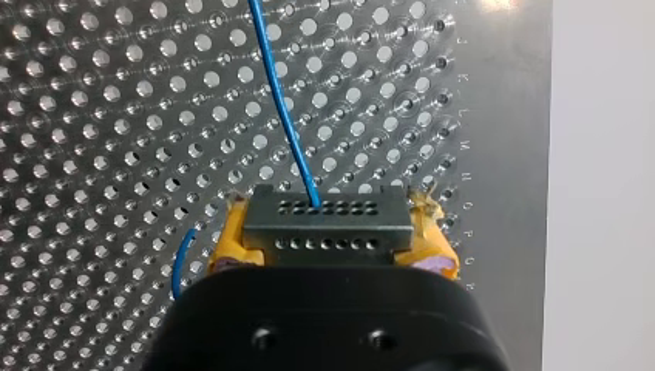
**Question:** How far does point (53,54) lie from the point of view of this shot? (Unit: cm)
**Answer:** 26.5 cm from the camera.

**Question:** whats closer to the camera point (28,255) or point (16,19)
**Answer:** The nearer one is point (16,19).

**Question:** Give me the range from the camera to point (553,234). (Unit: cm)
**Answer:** Approximately 31.2 cm.

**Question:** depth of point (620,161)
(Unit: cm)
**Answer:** Somewhere near 29.3 cm.

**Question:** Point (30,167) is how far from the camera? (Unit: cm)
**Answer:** Somewhere near 29.0 cm.

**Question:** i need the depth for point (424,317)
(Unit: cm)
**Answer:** The camera is 7.4 cm from point (424,317).

